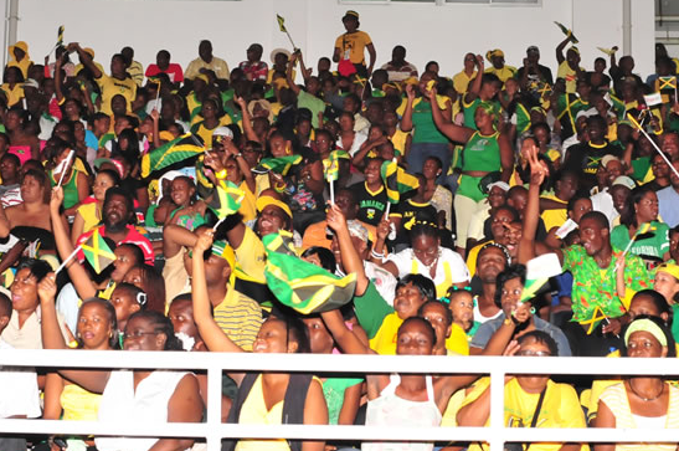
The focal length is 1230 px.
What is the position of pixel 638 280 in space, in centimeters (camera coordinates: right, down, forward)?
(194, 35, 790)

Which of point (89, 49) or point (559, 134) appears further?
point (89, 49)

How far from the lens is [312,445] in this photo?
5.54m

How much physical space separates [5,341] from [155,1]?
1166 cm

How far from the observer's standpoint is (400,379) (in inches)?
233

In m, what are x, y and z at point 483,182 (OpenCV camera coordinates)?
(1.31, -0.39, 11.12)

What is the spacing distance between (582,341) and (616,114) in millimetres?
6786

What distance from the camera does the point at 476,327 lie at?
24.5 ft

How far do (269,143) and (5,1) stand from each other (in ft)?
25.8

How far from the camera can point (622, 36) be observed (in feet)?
56.5

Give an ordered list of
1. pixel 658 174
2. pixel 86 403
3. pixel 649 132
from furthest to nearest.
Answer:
1. pixel 649 132
2. pixel 658 174
3. pixel 86 403

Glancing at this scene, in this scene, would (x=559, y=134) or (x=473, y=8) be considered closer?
(x=559, y=134)

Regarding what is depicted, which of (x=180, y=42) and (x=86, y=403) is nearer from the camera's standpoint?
(x=86, y=403)

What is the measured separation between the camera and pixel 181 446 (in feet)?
18.3

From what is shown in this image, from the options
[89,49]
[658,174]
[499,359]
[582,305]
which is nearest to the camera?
[499,359]

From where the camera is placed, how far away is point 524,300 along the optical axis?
5.75 meters

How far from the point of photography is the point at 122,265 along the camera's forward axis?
7542mm

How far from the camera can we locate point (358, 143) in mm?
12237

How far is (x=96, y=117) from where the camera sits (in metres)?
12.6

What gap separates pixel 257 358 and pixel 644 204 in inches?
205

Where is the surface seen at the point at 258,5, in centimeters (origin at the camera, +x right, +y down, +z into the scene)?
(-117, -318, 1771)

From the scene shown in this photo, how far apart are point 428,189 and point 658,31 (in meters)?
9.94

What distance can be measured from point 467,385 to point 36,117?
8.30 meters
